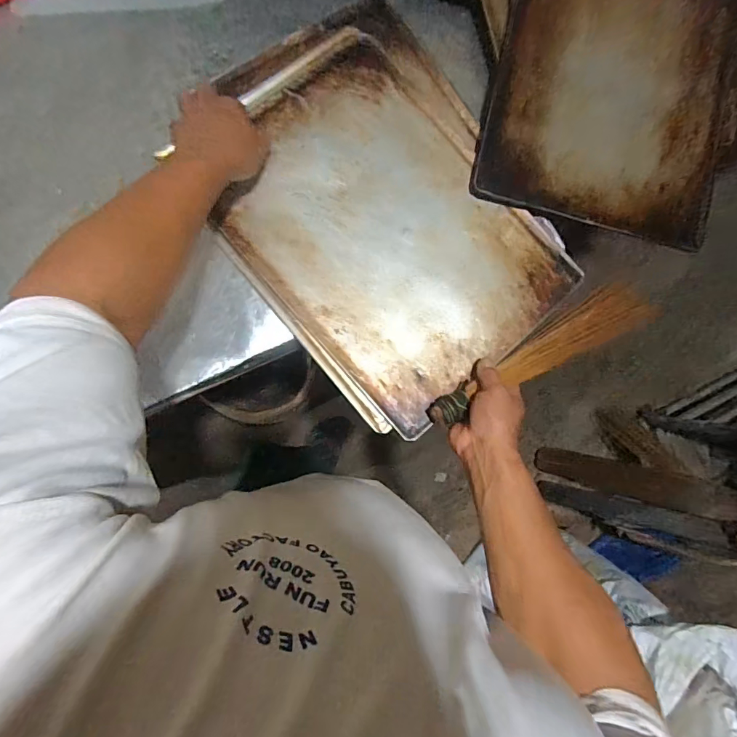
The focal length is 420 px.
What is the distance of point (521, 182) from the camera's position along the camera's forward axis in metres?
0.56

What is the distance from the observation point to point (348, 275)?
1.776 ft

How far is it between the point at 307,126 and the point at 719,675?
1307mm

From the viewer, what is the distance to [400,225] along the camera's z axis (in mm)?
555

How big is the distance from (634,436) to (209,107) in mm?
1514

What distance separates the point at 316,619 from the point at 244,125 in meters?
0.48

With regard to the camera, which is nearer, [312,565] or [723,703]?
[312,565]

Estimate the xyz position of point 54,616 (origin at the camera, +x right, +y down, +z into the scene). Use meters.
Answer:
(-0.096, 0.076, 0.128)

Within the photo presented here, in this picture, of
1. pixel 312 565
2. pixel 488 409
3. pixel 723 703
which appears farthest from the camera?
pixel 723 703

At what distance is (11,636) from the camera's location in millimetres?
118

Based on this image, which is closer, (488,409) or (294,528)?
(294,528)

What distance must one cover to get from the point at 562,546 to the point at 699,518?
960mm

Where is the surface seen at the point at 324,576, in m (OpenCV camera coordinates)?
(-0.023, 0.107, 0.217)

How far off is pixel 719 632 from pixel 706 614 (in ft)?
0.96

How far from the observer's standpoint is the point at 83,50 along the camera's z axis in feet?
1.77

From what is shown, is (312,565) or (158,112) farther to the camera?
(158,112)

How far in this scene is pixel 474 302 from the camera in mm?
552

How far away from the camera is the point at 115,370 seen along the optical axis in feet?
0.86

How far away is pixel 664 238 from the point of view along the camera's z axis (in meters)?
0.58

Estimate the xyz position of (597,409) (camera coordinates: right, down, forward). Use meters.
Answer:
(0.792, 0.142, 1.456)

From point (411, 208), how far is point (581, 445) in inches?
48.80

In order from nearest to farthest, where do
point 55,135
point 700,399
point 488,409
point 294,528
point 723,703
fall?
point 294,528
point 488,409
point 55,135
point 723,703
point 700,399

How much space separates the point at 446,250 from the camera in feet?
1.82
